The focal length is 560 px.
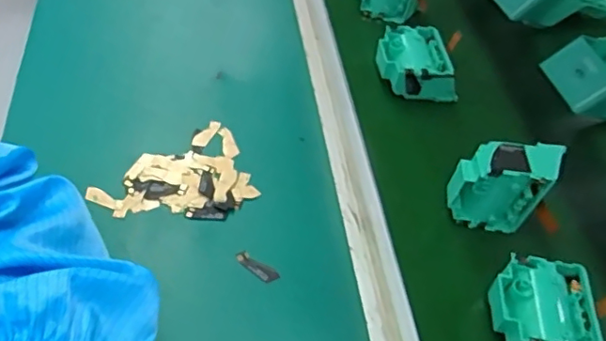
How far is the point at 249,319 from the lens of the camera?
0.432 meters

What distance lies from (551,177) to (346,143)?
0.175 meters

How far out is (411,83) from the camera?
1.902 feet

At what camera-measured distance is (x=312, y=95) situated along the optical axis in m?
0.578

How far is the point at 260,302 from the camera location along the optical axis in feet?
1.434

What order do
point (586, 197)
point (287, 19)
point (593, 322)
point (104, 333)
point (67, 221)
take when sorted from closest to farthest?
point (104, 333) < point (67, 221) < point (593, 322) < point (586, 197) < point (287, 19)

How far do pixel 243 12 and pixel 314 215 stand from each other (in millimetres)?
292

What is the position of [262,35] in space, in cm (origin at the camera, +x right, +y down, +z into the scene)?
(-4.7, -15.1, 63.4)

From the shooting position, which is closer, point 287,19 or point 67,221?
point 67,221

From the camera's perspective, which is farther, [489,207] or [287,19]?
[287,19]

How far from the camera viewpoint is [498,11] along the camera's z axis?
72.0cm

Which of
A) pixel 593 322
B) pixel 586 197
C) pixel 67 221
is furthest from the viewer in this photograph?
pixel 586 197

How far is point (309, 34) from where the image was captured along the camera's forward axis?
0.634m

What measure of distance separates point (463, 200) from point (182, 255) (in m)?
0.238

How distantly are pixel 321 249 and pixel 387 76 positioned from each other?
21.8 cm

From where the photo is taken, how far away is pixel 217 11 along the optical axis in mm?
662

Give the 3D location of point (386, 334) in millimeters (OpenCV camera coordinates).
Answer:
(60, 122, 422)

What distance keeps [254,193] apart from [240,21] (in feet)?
0.826

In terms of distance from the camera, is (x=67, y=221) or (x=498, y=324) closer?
(x=67, y=221)

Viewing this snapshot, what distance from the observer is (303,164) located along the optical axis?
525mm

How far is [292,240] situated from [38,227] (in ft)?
0.685

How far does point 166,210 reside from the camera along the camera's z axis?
0.463m

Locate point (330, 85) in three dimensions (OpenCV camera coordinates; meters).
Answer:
(0.026, -0.088, 0.594)
